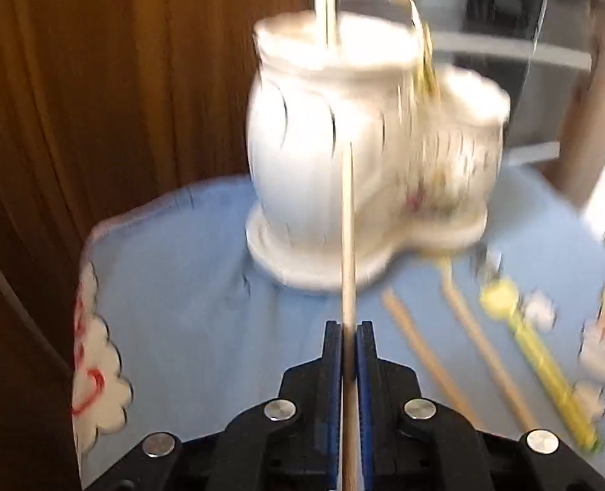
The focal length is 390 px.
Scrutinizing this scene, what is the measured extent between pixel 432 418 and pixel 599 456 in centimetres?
18.7

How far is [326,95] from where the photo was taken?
0.16 m

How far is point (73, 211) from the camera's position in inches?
15.79

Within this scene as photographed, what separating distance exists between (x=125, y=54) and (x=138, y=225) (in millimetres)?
183

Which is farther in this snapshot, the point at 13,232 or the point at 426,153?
the point at 13,232

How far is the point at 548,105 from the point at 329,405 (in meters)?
0.80

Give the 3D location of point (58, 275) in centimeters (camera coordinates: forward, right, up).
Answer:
(44.2, -32.6, -4.0)

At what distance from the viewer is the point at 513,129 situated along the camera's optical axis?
634 mm

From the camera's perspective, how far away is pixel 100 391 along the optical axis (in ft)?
0.61

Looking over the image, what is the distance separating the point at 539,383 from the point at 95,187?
45.7cm

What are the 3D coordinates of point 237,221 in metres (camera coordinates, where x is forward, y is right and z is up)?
(0.287, -0.048, 0.017)

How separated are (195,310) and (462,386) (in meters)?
0.16

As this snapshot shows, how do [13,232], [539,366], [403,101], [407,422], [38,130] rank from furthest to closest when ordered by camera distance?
[13,232] > [38,130] > [539,366] > [403,101] > [407,422]

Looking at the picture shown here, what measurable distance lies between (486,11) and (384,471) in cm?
58.8

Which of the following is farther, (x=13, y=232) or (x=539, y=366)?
(x=13, y=232)

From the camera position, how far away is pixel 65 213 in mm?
398

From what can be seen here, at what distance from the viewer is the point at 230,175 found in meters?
0.47

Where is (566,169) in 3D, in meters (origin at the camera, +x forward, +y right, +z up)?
(0.821, 0.676, 0.200)

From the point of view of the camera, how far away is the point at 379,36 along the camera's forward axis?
0.19 metres

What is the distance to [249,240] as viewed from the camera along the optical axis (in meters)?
0.25

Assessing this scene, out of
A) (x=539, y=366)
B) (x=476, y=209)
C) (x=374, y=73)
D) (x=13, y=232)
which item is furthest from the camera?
(x=13, y=232)

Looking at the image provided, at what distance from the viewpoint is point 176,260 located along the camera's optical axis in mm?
254

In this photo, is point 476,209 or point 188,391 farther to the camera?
point 476,209
